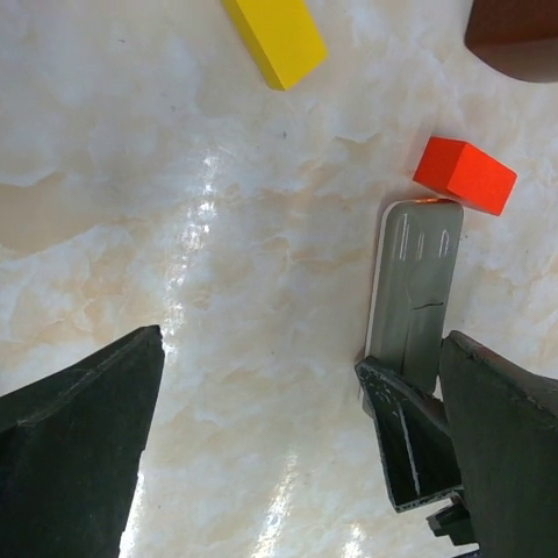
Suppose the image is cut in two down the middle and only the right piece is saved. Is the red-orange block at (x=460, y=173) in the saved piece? yes
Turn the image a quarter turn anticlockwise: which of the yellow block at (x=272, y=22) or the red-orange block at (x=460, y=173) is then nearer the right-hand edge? the red-orange block
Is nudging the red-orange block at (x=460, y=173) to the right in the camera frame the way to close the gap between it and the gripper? no
